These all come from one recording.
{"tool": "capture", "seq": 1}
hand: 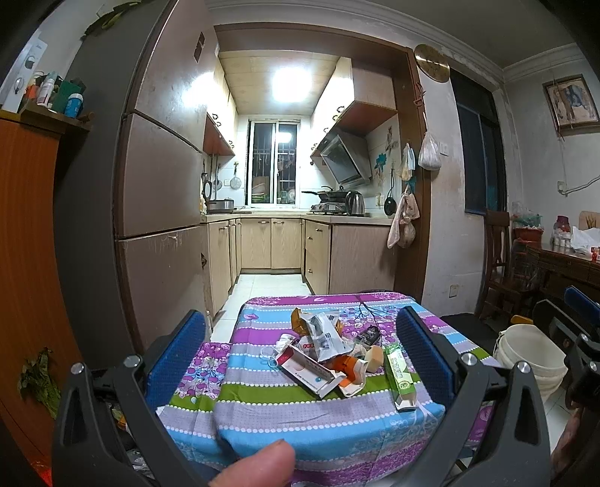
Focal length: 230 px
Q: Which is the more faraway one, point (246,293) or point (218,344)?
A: Point (246,293)
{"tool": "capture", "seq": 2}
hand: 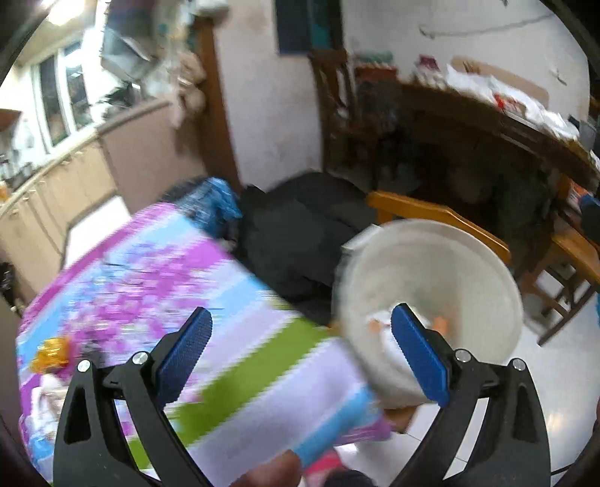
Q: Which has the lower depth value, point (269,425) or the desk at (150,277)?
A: Point (269,425)
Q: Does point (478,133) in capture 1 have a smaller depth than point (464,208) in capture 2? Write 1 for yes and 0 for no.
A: 0
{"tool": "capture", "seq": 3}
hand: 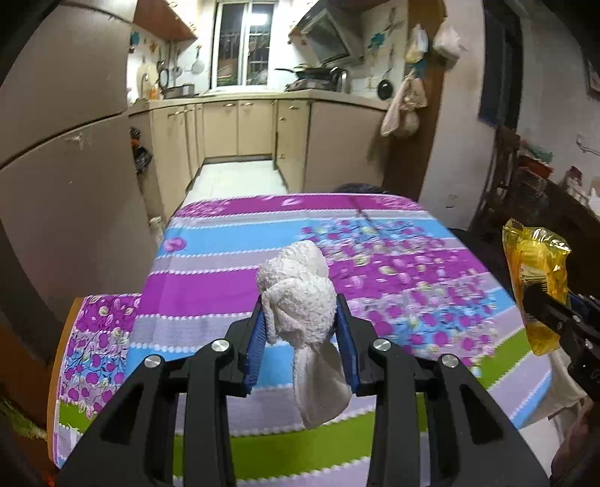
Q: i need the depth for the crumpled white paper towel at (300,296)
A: 0.10 m
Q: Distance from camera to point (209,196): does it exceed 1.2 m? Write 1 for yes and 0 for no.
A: 1
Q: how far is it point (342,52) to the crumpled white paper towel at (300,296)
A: 2.13 m
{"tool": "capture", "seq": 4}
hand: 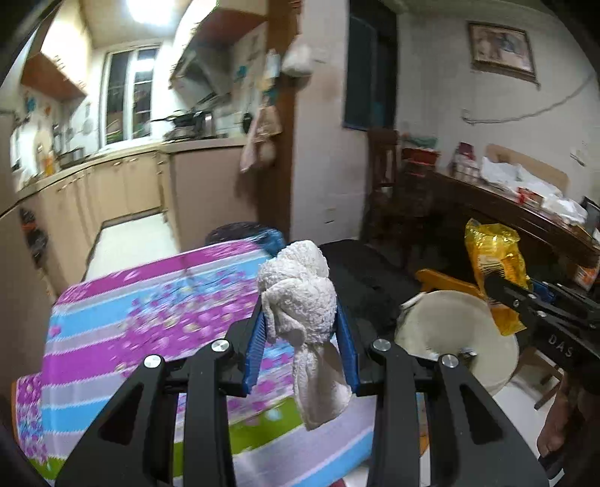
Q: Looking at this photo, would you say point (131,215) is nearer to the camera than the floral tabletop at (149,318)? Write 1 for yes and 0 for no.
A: 0
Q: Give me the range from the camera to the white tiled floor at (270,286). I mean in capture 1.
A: 2.57 m
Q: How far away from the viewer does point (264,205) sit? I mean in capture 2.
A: 1.06 m
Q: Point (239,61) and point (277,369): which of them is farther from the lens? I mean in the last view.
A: Point (239,61)
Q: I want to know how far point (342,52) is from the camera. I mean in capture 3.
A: 1.38 m
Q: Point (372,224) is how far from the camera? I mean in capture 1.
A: 1.54 m
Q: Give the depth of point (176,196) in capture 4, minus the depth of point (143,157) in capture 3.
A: 0.21 m
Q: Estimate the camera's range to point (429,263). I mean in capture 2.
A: 0.35 m
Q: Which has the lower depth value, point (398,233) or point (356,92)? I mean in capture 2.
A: Point (398,233)
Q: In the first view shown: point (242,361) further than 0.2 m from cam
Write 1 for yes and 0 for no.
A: 1
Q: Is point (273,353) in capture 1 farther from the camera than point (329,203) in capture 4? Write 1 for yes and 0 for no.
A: 0
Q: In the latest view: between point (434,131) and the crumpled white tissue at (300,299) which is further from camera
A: Point (434,131)
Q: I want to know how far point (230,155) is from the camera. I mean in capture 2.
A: 1.03 m
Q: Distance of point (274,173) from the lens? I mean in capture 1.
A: 3.43 m
